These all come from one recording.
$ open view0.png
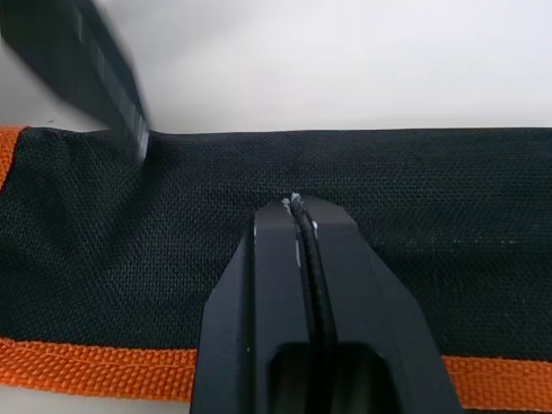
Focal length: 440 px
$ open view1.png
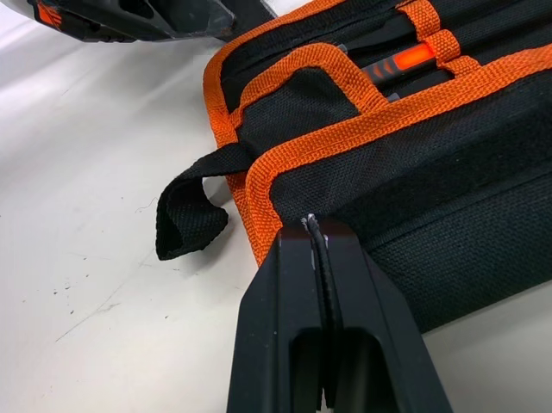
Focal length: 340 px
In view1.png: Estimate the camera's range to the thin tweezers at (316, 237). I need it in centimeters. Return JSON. {"value_cm": 8.8}
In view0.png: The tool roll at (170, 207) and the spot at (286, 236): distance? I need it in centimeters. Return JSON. {"value_cm": 4.4}
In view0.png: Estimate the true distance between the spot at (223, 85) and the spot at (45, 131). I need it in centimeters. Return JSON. {"value_cm": 5.5}
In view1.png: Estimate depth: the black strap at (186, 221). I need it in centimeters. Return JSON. {"value_cm": 11.3}
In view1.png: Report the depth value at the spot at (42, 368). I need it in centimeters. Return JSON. {"value_cm": 11.2}
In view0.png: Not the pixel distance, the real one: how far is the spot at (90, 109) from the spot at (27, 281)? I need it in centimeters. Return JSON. {"value_cm": 4.4}
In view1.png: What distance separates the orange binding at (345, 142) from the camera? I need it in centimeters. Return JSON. {"value_cm": 11.2}
